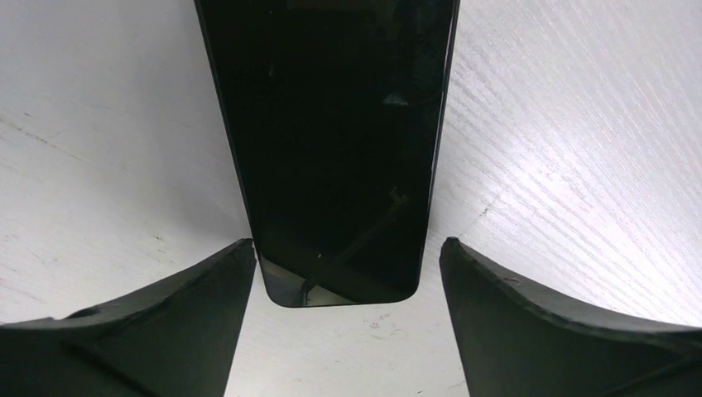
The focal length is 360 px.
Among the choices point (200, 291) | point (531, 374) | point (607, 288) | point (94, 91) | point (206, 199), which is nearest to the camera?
point (531, 374)

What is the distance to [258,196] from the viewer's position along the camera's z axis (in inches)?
5.30

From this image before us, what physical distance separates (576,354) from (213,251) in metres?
0.14

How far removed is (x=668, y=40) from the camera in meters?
0.12

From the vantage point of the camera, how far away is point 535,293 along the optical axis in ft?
0.29

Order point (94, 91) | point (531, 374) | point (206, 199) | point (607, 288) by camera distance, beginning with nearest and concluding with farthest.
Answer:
point (531, 374) < point (94, 91) < point (206, 199) < point (607, 288)

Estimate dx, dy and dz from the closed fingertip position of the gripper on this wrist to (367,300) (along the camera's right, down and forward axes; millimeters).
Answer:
(9, 30, 22)

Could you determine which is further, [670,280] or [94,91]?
[670,280]

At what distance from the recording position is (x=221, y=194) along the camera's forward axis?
0.14 metres

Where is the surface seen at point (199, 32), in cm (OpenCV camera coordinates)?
(-4.7, -5.2, 10.9)

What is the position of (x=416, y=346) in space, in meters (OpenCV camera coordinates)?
(0.039, 0.087, 0.213)

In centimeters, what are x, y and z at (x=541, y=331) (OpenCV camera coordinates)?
(3.8, 2.6, 7.1)

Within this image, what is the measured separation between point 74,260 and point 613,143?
0.766 ft

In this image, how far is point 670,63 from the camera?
12.4 centimetres

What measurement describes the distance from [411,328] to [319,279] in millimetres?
73

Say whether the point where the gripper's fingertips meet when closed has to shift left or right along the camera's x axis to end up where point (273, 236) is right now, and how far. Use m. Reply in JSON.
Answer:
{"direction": "left", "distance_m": 0.031}

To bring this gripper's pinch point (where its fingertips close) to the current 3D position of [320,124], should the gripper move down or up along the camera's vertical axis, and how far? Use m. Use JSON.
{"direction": "up", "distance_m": 0.044}

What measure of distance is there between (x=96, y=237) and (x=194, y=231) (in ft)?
0.14

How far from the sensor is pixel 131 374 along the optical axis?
0.213 feet

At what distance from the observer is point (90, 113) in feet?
0.40

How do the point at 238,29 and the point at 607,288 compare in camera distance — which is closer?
the point at 238,29

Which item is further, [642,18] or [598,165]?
[598,165]

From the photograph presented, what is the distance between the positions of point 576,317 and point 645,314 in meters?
0.20

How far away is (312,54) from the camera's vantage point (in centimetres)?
10.6

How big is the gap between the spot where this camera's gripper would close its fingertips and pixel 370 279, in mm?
25

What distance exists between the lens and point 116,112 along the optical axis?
0.12 m

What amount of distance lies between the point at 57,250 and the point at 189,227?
0.197ft
